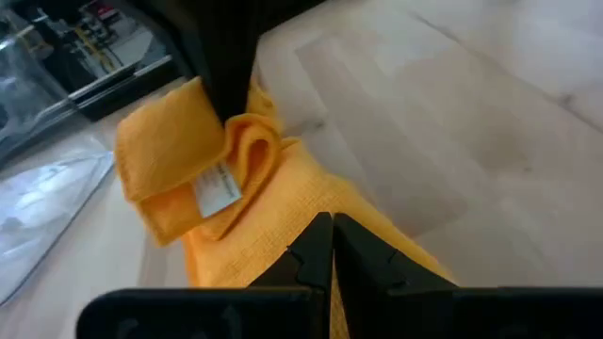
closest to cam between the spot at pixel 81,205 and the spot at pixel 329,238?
spot at pixel 329,238

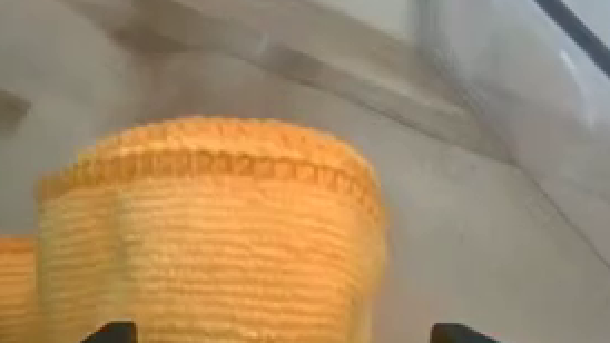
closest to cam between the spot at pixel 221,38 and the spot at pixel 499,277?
spot at pixel 499,277

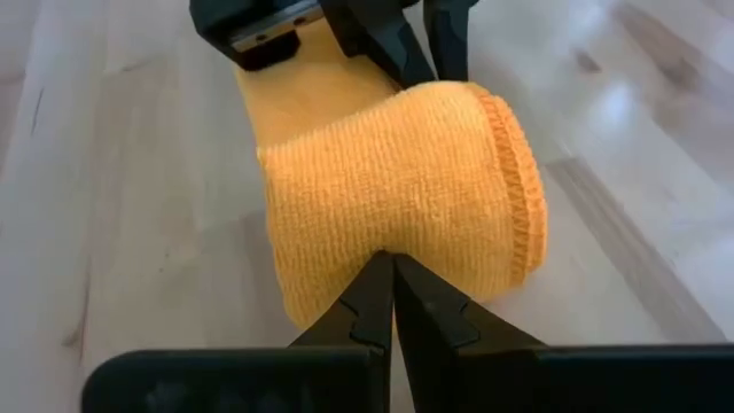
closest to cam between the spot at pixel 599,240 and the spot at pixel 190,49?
spot at pixel 599,240

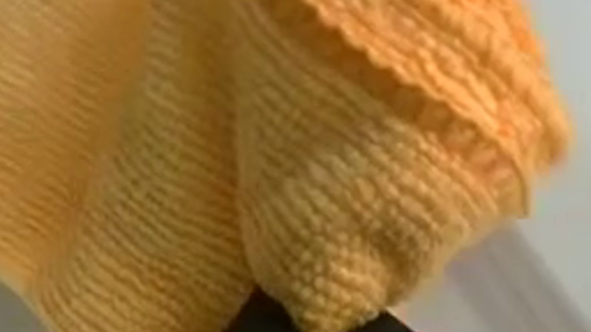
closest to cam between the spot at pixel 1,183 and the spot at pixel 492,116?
spot at pixel 492,116

